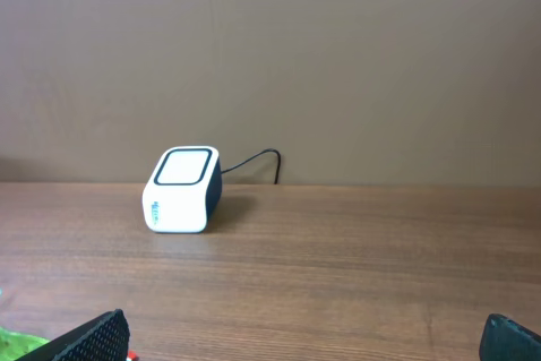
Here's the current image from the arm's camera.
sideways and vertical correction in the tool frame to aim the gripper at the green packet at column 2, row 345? It's 25.6 centimeters left and 17.2 centimeters down.
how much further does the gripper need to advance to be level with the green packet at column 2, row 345 15.3 centimeters from the fingertips.
